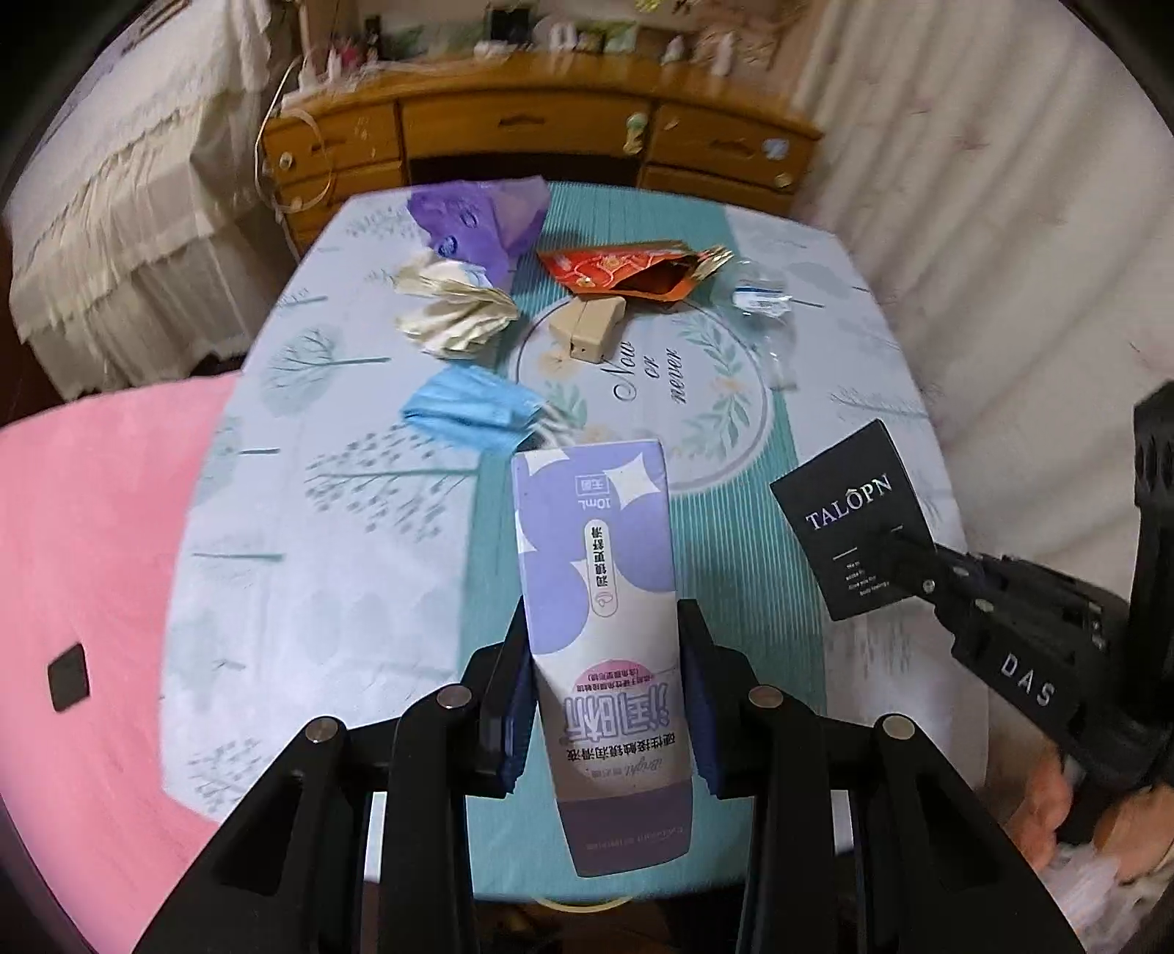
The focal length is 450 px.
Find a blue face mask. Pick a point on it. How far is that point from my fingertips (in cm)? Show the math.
Where the fingertips would meet: pixel (603, 617), depth ≈ 13.1 cm
Blue face mask: pixel (462, 405), depth ≈ 27.9 cm
Forward = object depth - fingertip depth = 27.9 - 13.1 = 14.8 cm
Right of the fingertips ≈ -9.2 cm
Down from the fingertips ≈ -9.7 cm
Total distance = √(forward² + right² + down²) = √(14.8² + (-9.2)² + (-9.7)²) = 19.9 cm
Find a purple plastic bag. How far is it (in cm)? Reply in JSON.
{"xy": [483, 223], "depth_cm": 31.5}
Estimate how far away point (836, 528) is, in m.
0.188
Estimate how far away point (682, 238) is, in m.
0.437
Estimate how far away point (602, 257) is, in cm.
36.4
